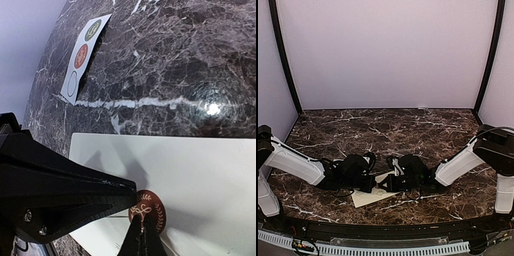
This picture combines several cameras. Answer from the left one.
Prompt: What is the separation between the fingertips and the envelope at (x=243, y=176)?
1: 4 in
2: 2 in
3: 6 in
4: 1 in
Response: 2

